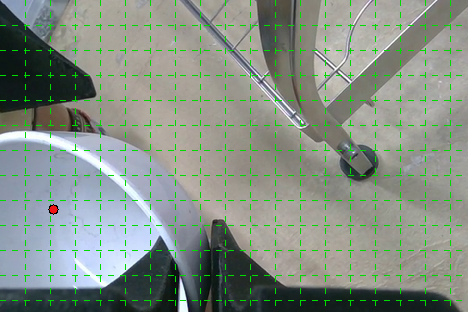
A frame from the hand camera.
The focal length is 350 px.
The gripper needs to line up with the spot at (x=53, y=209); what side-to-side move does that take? 0.07 metres left
